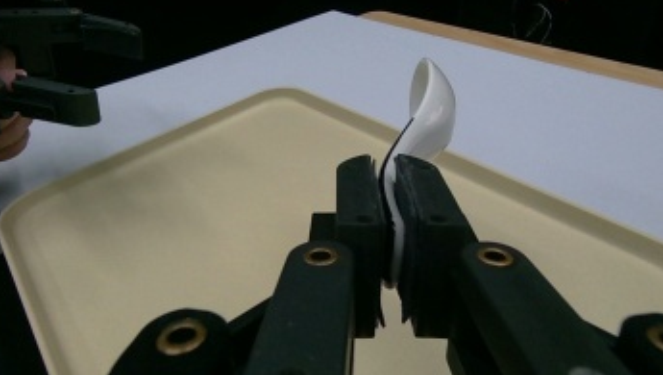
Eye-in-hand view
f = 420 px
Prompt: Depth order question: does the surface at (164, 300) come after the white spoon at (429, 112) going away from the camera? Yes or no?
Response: Yes.

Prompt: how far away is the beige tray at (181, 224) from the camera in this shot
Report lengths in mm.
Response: Maybe 289 millimeters.

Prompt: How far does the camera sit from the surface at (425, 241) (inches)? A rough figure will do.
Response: Depth: 3 inches.

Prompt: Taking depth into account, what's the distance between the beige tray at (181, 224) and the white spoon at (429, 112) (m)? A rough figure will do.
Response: 0.20 meters or so.

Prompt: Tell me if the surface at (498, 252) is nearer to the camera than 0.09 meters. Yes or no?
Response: Yes.

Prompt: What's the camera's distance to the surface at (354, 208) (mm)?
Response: The surface at (354, 208) sits about 84 millimeters away.

